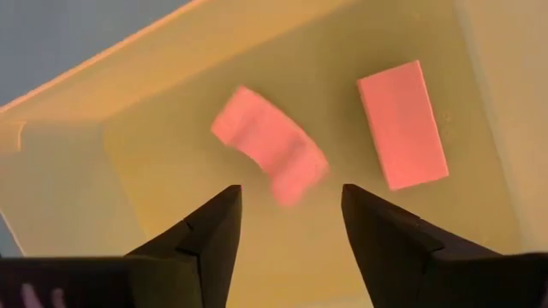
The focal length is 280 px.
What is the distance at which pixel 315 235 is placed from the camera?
0.182 meters

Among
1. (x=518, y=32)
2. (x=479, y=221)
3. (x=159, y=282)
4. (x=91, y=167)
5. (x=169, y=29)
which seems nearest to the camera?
(x=159, y=282)

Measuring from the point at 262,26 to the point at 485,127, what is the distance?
13.0 centimetres

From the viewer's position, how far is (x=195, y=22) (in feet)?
0.374

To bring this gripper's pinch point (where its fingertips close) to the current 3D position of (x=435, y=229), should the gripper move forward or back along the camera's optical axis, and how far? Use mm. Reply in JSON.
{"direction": "back", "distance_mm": 39}

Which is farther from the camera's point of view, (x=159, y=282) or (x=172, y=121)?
(x=172, y=121)

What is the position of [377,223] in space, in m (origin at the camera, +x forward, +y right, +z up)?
(0.080, 0.030, -0.021)

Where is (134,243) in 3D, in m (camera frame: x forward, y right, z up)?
(0.208, -0.104, -0.069)

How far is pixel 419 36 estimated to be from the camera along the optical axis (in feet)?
0.476

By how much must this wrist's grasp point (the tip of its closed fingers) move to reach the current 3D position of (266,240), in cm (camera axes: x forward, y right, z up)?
(8.1, -1.5, -4.2)

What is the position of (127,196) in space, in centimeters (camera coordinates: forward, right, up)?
(20.7, -11.0, -3.3)

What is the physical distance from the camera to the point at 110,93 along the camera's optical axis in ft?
0.510

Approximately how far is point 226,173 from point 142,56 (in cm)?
8.8

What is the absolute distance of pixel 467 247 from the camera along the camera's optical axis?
62mm

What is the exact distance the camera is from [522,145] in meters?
0.147

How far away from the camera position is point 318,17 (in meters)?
0.151

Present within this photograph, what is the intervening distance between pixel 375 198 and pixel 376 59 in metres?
0.093

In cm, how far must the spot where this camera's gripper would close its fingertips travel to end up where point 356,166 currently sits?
7.1

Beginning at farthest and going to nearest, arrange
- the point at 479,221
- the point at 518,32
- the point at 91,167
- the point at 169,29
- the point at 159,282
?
the point at 91,167 > the point at 479,221 > the point at 518,32 > the point at 169,29 > the point at 159,282

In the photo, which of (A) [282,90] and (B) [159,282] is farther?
(A) [282,90]

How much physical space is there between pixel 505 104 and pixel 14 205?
0.868ft

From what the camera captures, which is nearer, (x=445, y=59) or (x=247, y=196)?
(x=445, y=59)

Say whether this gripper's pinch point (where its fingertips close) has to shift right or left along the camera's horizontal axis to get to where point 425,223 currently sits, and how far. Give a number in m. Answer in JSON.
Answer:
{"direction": "right", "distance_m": 0.030}

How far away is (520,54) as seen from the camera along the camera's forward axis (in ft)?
0.457

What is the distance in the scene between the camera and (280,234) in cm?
18.7

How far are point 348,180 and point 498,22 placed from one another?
111mm

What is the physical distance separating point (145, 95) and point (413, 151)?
0.163 m
